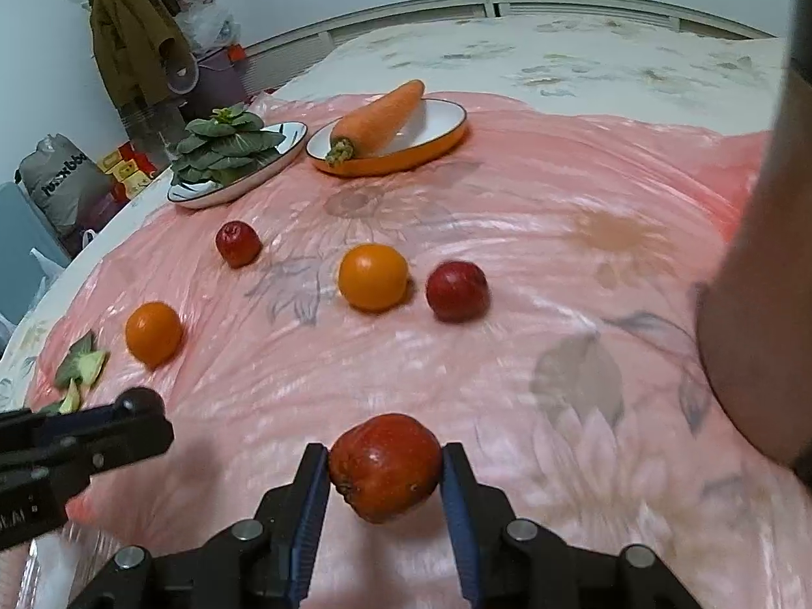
**If the apple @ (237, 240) and the red fruit @ (458, 290) were accidentally swapped, on which side of the red fruit @ (458, 290) would the apple then be, right or left?**
right

**Drawing a vertical divider line midway between the red fruit @ (458, 290) and the apple, which side of it is the apple on, right or left?**
left

